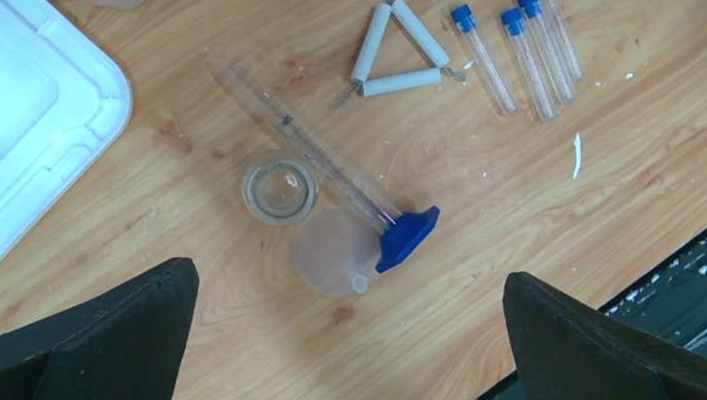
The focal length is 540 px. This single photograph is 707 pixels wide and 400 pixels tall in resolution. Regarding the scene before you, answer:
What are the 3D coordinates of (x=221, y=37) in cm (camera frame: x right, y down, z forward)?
(-8.7, -10.7, 35.5)

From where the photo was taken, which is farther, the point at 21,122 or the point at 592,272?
the point at 592,272

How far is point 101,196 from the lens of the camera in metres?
0.35

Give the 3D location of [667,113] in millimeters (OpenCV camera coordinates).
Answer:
(240, -66, 408)

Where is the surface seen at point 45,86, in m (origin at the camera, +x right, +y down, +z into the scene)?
(-0.196, -0.072, 0.337)

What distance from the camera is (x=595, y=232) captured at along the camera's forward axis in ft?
1.34

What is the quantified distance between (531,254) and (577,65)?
14.3 cm

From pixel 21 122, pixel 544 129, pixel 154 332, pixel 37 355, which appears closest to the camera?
pixel 37 355

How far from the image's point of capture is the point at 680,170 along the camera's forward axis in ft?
1.36

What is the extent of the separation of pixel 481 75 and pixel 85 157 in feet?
0.90

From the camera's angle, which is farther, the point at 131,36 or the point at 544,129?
the point at 544,129

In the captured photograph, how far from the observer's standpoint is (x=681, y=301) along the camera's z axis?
422 millimetres

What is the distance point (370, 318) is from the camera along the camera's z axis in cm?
38.7

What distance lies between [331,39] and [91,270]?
22.4 centimetres

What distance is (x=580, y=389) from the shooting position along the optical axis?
0.10m

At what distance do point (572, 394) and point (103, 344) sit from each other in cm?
8.8

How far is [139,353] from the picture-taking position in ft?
0.36

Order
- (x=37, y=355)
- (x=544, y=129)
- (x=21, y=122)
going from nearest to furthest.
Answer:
(x=37, y=355), (x=21, y=122), (x=544, y=129)

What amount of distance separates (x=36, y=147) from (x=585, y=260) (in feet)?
1.29

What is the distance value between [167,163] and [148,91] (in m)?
0.05

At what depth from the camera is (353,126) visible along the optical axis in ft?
1.22

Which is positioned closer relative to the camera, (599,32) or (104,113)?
(104,113)

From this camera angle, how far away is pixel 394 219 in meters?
0.38
